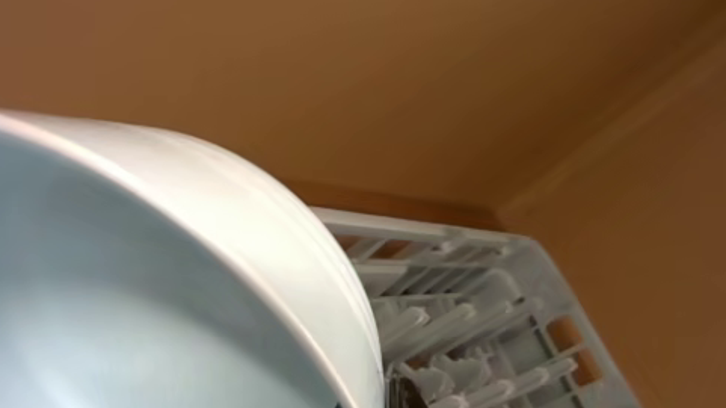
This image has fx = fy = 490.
Give me the depth of point <61, 290>. Measure in millimeters. Digits only.
133
How far from the camera would you say point <640, 207> is? Measure in millimeters. Digits only.
546
From the camera's point of view, which is nearer: the blue bowl at <98, 327> or point <38, 74>?
blue bowl at <98, 327>
Depth to point <624, 59>, please. Measure in millimeters. Digits only.
482
How far is it from point <192, 34> over to the blue bowl at <98, 327>? Measure in millimeters. Digits only.
184
